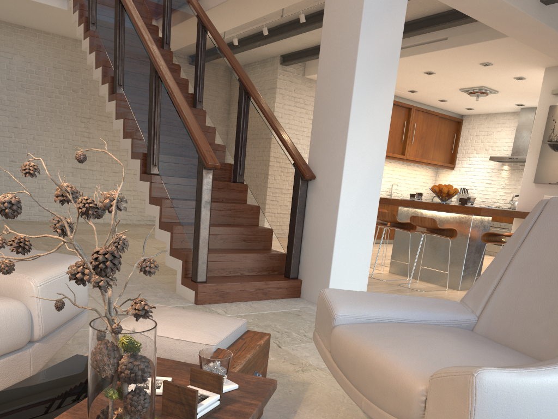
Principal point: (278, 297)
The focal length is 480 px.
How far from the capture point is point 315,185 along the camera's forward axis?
12.9 ft

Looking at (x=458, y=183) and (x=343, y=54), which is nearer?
(x=343, y=54)

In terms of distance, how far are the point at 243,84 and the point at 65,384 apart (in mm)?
3896

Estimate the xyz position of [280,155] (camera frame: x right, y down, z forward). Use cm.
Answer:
(2, -125, 419)

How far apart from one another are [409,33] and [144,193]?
514 cm

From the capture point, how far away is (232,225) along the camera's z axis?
14.5 feet

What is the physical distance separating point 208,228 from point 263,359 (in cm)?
194

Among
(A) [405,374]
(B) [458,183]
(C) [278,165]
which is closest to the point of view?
(A) [405,374]

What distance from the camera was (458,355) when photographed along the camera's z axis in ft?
5.23

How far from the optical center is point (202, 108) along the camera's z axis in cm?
539

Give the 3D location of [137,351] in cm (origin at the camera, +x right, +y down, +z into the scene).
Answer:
(-24, 9, 82)

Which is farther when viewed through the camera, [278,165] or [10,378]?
[278,165]

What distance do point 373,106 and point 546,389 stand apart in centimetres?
298

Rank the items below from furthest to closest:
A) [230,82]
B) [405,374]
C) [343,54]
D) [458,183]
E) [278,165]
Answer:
1. [458,183]
2. [230,82]
3. [278,165]
4. [343,54]
5. [405,374]

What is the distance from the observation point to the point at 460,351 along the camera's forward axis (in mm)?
1649

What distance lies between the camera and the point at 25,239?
93cm

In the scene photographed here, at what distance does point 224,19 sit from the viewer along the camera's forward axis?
5.89 meters

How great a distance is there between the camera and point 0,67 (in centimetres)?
699

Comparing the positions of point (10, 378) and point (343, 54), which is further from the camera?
point (343, 54)

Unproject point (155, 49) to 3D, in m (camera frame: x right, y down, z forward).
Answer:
(-1.07, -2.14, 4.10)

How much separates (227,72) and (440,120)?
6.64 m

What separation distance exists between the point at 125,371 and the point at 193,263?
9.38 ft

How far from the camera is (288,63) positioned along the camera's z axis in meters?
7.80
